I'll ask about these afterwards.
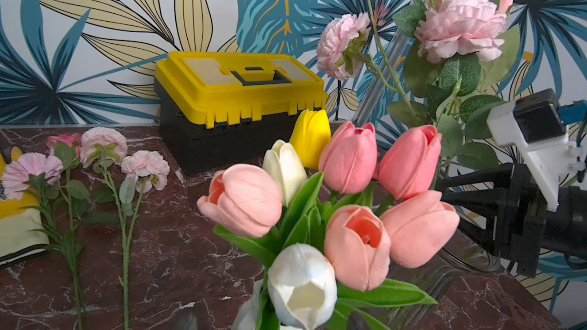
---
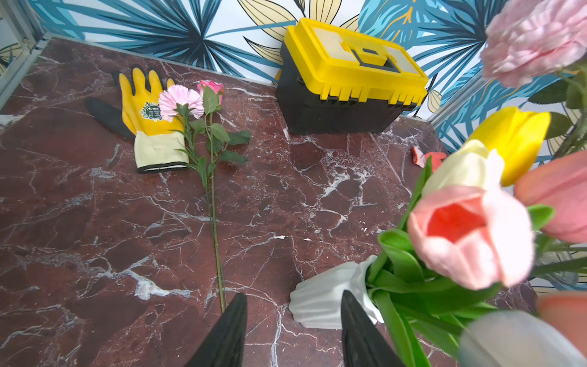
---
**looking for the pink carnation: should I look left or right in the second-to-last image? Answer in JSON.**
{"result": "right"}

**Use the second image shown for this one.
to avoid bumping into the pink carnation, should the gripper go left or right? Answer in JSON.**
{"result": "right"}

